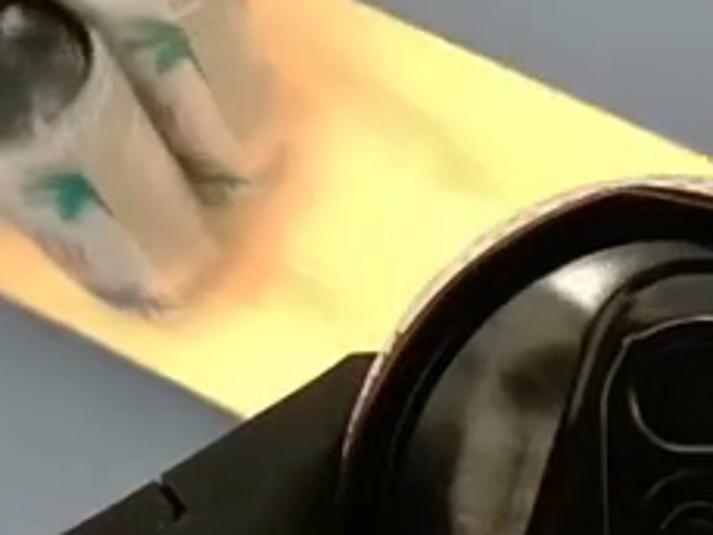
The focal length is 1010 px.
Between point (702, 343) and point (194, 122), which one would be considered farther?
point (194, 122)

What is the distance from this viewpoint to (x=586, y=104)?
0.51 m

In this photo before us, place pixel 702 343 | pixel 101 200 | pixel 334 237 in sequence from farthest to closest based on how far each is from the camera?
pixel 334 237 > pixel 101 200 > pixel 702 343

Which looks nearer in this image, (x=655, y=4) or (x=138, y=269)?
(x=138, y=269)

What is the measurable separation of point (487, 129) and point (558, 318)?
393 mm

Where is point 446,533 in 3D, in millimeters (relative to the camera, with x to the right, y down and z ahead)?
(7, 21, 82)

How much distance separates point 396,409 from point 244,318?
35.6 cm

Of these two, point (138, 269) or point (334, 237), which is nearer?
point (138, 269)

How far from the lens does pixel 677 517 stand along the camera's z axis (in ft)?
0.25

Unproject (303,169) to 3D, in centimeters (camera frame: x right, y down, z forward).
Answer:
(-2.1, -4.4, 46.4)

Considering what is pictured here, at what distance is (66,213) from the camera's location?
0.34 m

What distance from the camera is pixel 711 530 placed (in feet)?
0.25

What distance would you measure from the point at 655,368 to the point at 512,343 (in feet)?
0.04

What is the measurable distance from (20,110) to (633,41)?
0.33m

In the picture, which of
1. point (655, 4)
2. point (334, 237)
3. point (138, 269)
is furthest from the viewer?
point (655, 4)

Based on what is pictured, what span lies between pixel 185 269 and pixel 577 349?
33.5 cm

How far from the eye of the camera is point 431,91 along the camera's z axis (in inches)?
18.70

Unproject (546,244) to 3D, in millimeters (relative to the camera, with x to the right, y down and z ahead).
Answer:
(16, -2, 81)

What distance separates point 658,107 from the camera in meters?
0.50

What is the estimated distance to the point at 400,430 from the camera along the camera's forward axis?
84 mm

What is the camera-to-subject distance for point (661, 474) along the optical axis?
0.08m

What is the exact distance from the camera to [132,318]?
0.44 metres
